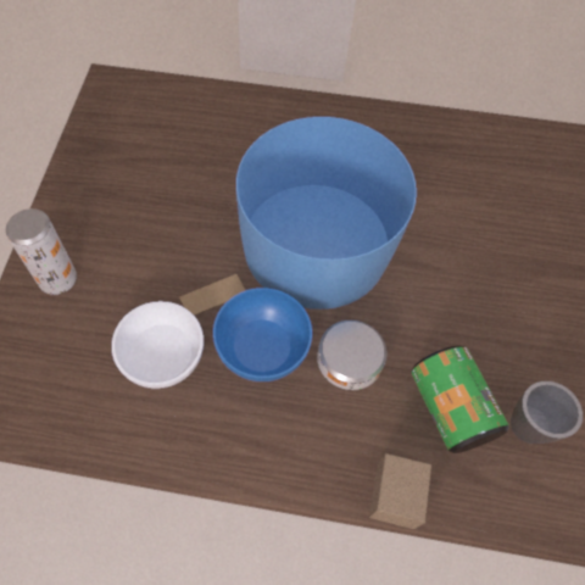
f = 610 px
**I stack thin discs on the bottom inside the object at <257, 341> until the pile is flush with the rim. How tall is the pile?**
4.3 cm

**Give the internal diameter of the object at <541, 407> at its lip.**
5.8 cm

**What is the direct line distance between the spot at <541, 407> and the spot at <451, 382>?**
13.8 cm

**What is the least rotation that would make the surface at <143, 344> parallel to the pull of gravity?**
90 degrees

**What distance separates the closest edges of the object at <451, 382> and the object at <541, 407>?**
1.5 cm

